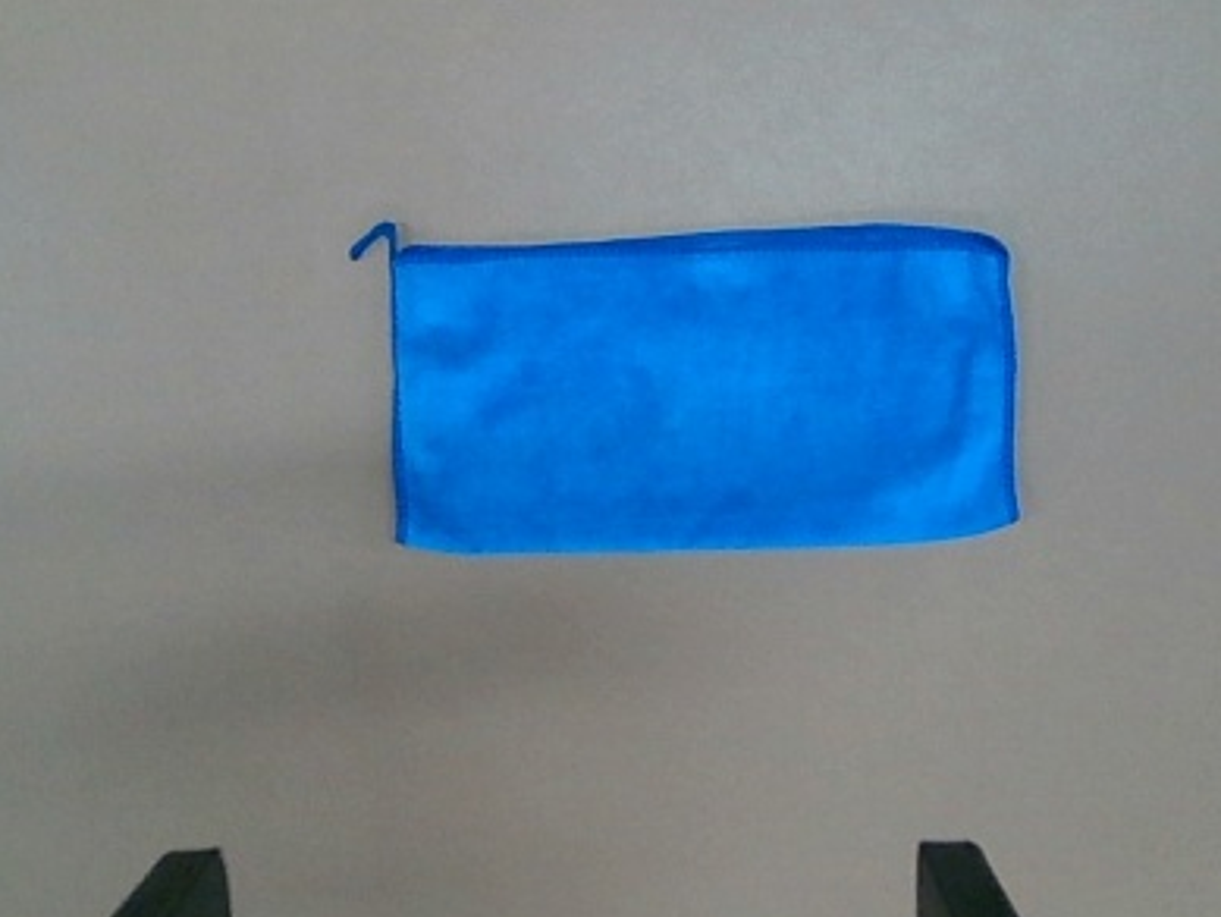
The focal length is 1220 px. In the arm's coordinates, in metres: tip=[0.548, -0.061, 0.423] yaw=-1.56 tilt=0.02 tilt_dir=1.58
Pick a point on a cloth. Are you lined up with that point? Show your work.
Cloth: pixel (720, 390)
Where the gripper would land: (644, 449)
Offset right in the image ≈ 0.036 m
Offset up in the image ≈ 0.029 m
Image right, in the arm's axes = (cos(yaw), sin(yaw)) = (cos(-1.56), sin(-1.56)) = (0.011, -1.000)
Image up, in the arm's axes = (-sin(yaw), cos(yaw)) = (1.000, 0.011)
Move = offset right × image right + offset up × image up = 0.036 × (0.011, -1.000) + 0.029 × (1.000, 0.011) = (0.029, -0.036) m
New position = tip + move = (0.548, -0.061) + (0.029, -0.036) = (0.577, -0.097) m
Length of the move = √(0.029² + (-0.036)²) = 0.046 m
Lined up (within 0.02 m)? 0.046 ≥ 0.02, so no
